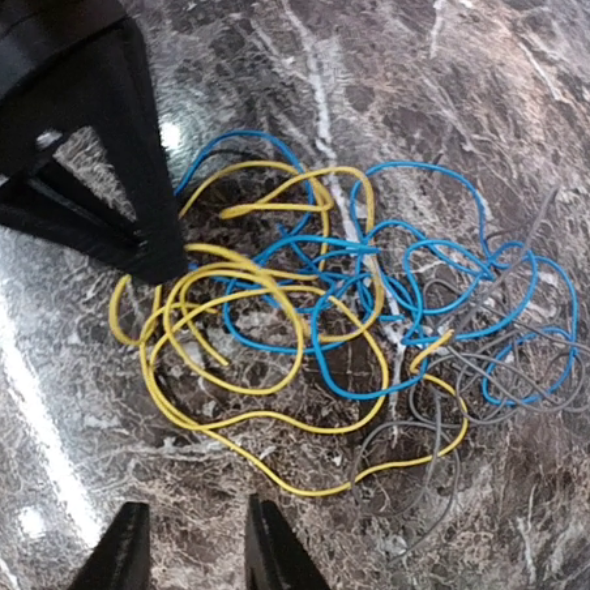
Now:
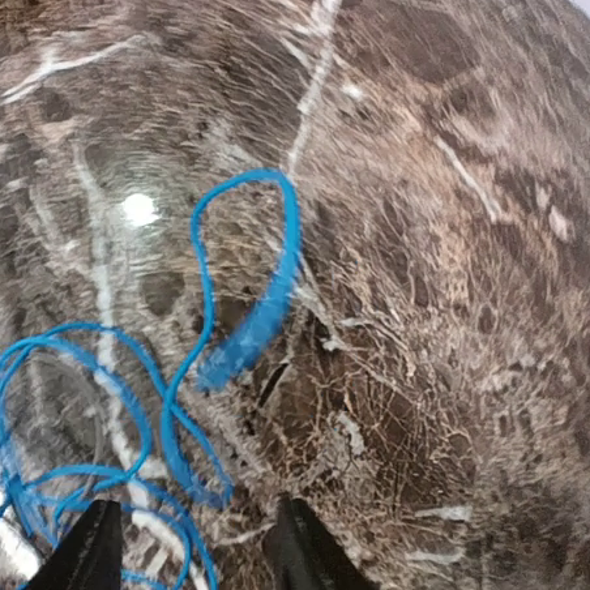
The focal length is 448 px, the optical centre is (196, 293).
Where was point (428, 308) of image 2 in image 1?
[521, 140]
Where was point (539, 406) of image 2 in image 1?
out of view
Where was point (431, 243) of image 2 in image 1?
[520, 103]
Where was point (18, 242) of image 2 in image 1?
[246, 52]
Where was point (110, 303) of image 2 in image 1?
[324, 99]
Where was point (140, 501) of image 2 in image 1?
[352, 236]
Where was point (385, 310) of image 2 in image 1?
[497, 134]
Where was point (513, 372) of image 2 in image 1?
[574, 194]
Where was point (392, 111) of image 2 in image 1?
[492, 21]
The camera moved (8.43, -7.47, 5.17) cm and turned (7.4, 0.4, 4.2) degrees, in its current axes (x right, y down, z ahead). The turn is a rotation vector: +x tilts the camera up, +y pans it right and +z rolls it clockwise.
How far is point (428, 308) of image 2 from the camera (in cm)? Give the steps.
In image 1: (521, 140)
Lens distortion: too large to triangulate
Depth by eye ≈ 14.5 cm
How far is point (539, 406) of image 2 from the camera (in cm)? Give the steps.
In image 1: out of view, so can't triangulate
Depth by eye ≈ 13.2 cm
